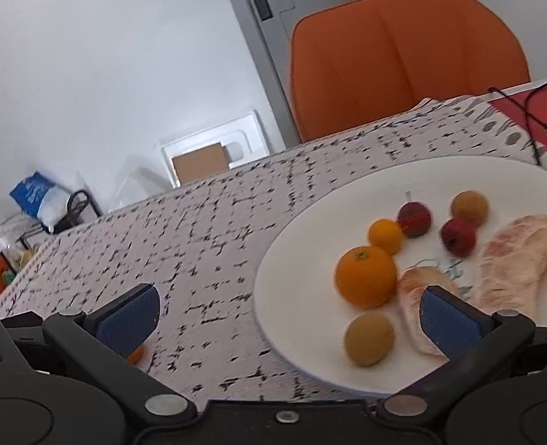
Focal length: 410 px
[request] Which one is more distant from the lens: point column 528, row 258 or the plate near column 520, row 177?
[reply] Looks like the plate near column 520, row 177.
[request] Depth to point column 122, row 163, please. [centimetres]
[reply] Around 184.2cm.
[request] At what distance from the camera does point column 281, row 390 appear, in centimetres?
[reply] It's roughly 21.4cm from the lens.
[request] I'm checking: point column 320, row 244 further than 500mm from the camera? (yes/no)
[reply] no
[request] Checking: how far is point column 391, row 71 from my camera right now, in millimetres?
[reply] Depth: 719mm.
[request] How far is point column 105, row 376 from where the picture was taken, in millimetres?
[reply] Looks like 66mm.
